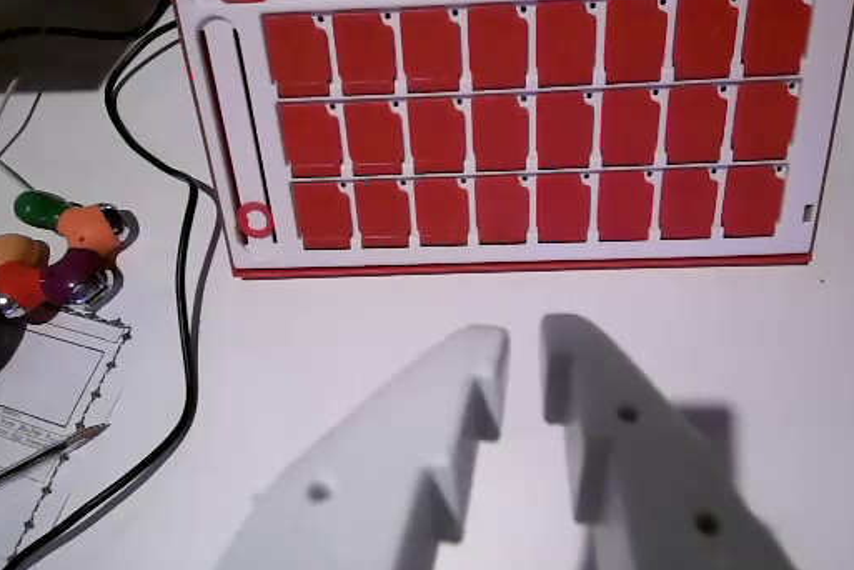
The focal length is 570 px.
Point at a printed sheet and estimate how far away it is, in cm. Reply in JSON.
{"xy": [22, 394], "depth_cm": 30.6}
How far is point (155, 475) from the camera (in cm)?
28.4
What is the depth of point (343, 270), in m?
0.317
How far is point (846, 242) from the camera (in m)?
0.312
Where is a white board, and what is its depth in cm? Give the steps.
Position in the image: (831, 89)
Edge pixels: (190, 85), (841, 85)
Size in pixels = 841 - 190 = 651 px
Actual size ~ 30.7 cm
Depth = focal length * actual size / size in pixels = 570 * 30.7 / 651 = 26.9 cm
